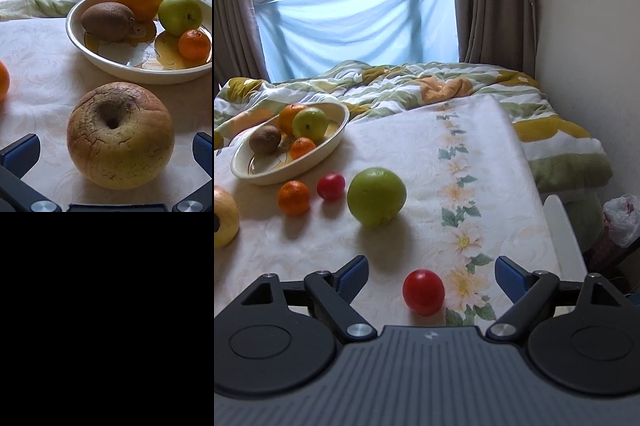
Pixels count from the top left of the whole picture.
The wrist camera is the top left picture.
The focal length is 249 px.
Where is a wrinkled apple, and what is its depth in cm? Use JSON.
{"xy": [120, 135], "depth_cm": 13.7}
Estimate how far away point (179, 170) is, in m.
0.178
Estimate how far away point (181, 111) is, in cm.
22.0
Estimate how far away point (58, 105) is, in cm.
22.4
